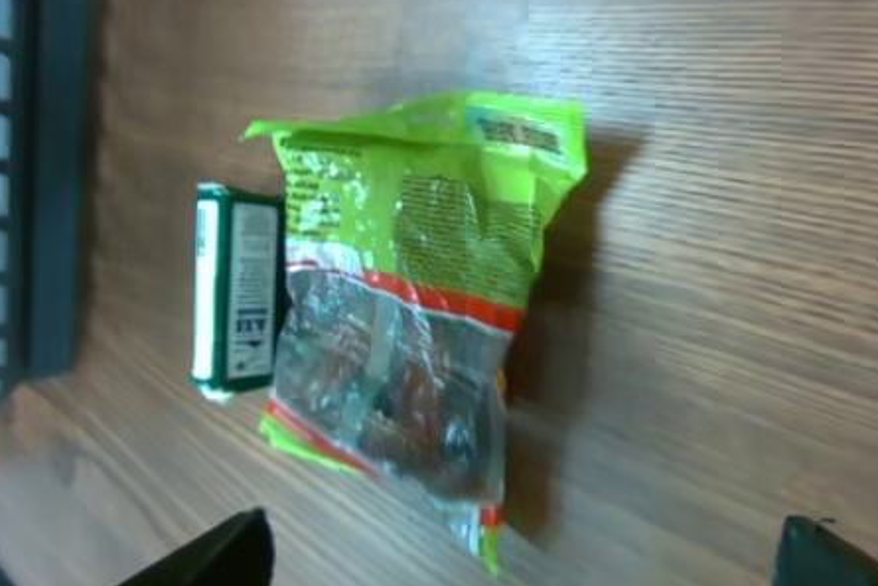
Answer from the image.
Operator: Fingertips to the green snack bag located at (415, 312): how far?
Robot: 14.8 cm
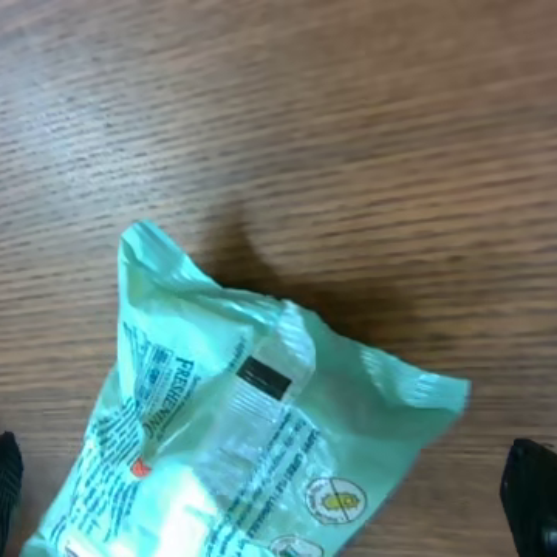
Operator: Fingertips to the pale teal crinkled plastic packet located at (234, 433): how far?
Robot: 0.8 cm
